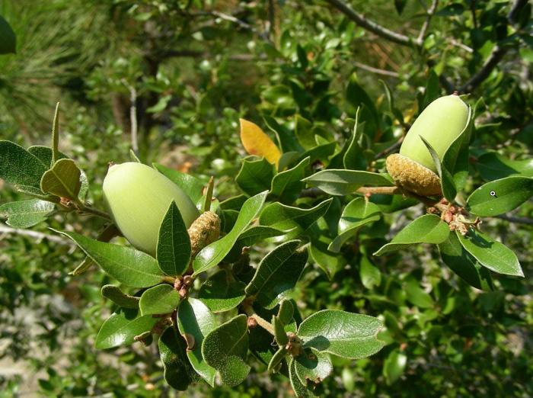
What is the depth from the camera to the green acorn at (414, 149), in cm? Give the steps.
Opposite edges: (454, 94), (416, 194)
True size parallel to the image plane ~ 3.5 cm
Size in the image = sqrt((454 - 416)**2 + (194 - 94)**2) = 107 px
Focal length ~ 640 px
Distance = focal length * true size / size in the image = 640 * 3.5 / 107 = 20.9 cm
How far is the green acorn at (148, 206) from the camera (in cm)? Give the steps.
Opposite edges: (129, 161), (188, 227)
True size parallel to the image plane ~ 2.7 cm
Size in the image = sqrt((188 - 129)**2 + (227 - 161)**2) = 89 px
Distance = focal length * true size / size in the image = 640 * 2.7 / 89 = 19.4 cm
